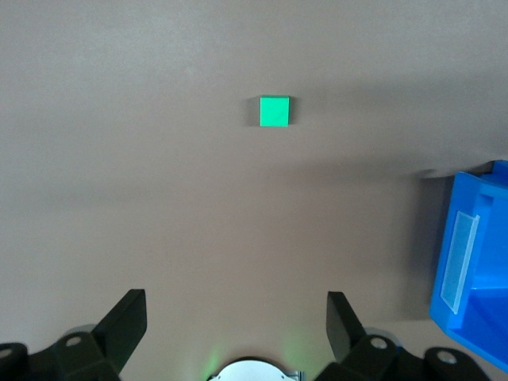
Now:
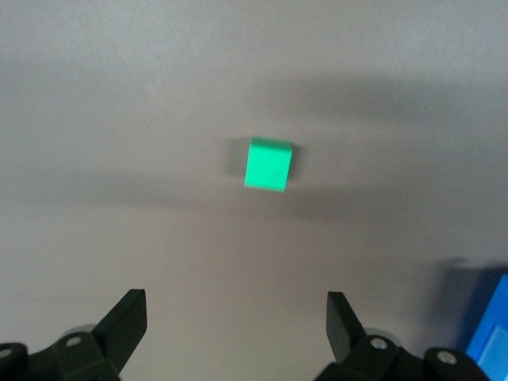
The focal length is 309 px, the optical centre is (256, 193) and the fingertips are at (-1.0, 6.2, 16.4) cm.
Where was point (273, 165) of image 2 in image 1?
[277, 108]
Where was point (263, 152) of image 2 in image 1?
[270, 100]
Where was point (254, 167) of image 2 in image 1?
[265, 111]
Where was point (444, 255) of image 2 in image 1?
[417, 168]
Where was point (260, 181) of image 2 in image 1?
[270, 121]
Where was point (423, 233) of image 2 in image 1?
[397, 153]
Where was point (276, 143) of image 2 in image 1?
[279, 96]
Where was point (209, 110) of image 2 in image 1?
[230, 80]
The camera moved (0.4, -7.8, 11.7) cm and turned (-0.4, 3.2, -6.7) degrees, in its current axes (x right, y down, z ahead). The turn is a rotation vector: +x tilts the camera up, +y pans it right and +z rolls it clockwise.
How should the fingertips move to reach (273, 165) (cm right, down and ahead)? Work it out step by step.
In image 1: (277, 108)
Lens distortion: small
Without the rotation = (277, 108) rotated by (0.4, -3.2, 6.7) degrees = (270, 108)
Shift in y = 108 - 165 = -57 px
Pixels from centre = 108 - 193 = -85 px
Depth = (focal length * move down - pixels from centre * move ahead) / shift = (309 * (-7.8) - (-85) * 11.7) / (-57) = (-2410.2 - (-994.5)) / (-57) = -1415.7 / (-57) = 24.8 cm
Right of the camera = (x - centre x) * depth / focal length = (273 - 256) * 24.8 / 309 = 1.4 cm
Down from the camera = (y - centre y) * depth / focal length = (165 - 193) * 24.8 / 309 = -2.2 cm
Offset = (right, down, depth) - fingertips = (1.4, -2.2, 24.8) - (-1.0, 6.2, 16.4) = (2.4, -8.4, 8.4) cm
Between the fingers? no
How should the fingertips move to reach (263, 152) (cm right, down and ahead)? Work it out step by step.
In image 1: (270, 100)
Lens distortion: small
Without the rotation = (270, 100) rotated by (0.4, -3.2, 6.7) degrees = (264, 99)
Shift in y = 99 - 152 = -53 px
Pixels from centre = 99 - 193 = -94 px
Depth = (focal length * move down - pixels from centre * move ahead) / shift = (309 * (-7.8) - (-94) * 11.7) / (-53) = (-2410.2 - (-1099.8)) / (-53) = -1310.4 / (-53) = 24.7 cm
Right of the camera = (x - centre x) * depth / focal length = (263 - 256) * 24.7 / 309 = 0.6 cm
Down from the camera = (y - centre y) * depth / focal length = (152 - 193) * 24.7 / 309 = -3.3 cm
Offset = (right, down, depth) - fingertips = (0.6, -3.3, 24.7) - (-1.0, 6.2, 16.4) = (1.6, -9.5, 8.3) cm
Between the fingers? no
